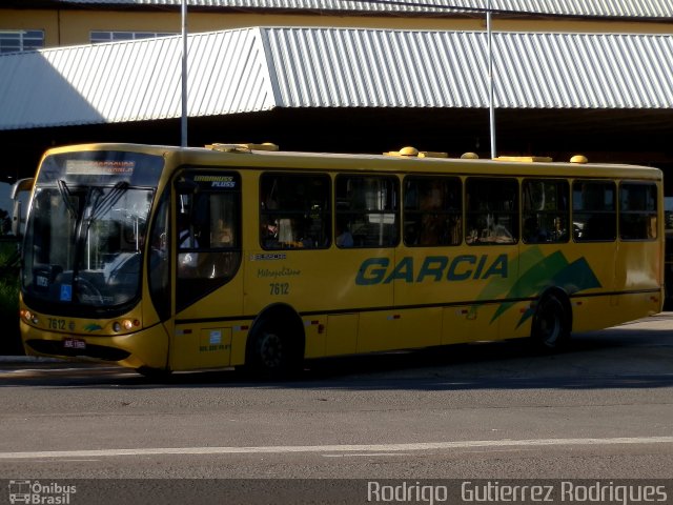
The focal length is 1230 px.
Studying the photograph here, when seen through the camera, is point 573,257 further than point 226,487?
Yes

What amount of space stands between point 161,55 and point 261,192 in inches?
593

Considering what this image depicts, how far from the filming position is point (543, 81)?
29672mm

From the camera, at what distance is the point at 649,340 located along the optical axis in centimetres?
2211

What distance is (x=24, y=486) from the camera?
8.20m

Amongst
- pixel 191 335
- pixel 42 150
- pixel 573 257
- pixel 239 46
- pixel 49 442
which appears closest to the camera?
pixel 49 442

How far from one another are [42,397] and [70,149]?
10.2ft

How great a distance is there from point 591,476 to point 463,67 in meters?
21.4

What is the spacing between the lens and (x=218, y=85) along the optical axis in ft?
92.6

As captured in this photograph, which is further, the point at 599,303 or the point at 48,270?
the point at 599,303

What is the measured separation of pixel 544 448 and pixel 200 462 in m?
2.91

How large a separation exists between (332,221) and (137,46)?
15.3 m

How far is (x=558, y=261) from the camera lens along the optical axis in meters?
19.6

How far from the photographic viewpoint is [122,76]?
98.4 ft

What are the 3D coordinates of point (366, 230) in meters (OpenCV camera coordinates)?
(0.40, -0.29, 16.56)

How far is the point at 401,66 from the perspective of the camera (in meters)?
29.0

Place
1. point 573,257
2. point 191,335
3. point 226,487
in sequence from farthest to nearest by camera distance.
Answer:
point 573,257
point 191,335
point 226,487

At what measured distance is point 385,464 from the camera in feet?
30.9

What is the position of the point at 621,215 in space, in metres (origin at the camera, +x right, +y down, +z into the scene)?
(4.83, -0.63, 20.80)

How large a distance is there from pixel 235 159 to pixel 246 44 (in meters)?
13.5

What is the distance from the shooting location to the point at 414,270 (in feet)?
56.2

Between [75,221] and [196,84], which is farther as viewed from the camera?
[196,84]

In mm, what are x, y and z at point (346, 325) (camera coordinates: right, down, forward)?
(132, 963, 16219)
